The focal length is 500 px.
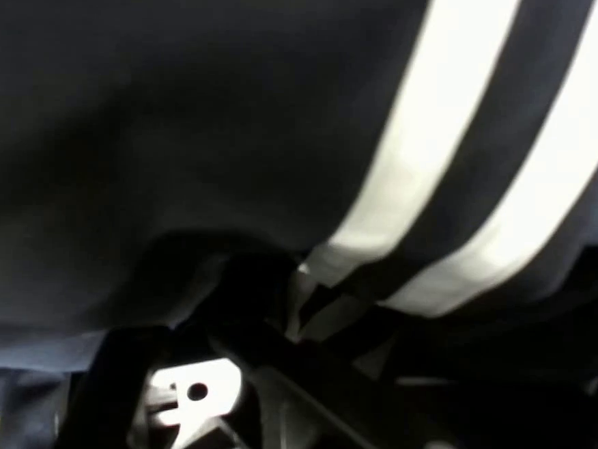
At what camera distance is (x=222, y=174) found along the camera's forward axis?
0.083 meters

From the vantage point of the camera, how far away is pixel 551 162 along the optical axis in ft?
0.260

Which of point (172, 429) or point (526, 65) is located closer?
point (526, 65)

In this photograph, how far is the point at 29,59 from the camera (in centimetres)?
6.8

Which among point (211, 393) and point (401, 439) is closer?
point (401, 439)

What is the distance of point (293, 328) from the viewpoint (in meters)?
0.125

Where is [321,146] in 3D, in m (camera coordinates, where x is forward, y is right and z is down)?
(0.079, 0.004, -0.012)

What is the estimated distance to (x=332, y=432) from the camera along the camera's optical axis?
8.0cm

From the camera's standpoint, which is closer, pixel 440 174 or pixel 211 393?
pixel 440 174

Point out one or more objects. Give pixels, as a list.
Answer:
- dark blue jacket (84,146)

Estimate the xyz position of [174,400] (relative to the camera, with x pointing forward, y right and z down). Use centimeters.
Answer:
(11.4, -2.8, 3.9)

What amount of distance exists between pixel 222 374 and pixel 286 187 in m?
0.053

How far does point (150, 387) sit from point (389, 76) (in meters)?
0.072

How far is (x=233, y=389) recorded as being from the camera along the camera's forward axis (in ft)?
0.386

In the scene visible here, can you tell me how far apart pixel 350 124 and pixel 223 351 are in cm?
5.7

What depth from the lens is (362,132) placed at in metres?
0.078

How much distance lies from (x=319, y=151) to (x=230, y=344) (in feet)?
0.162

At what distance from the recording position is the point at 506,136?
0.254 ft
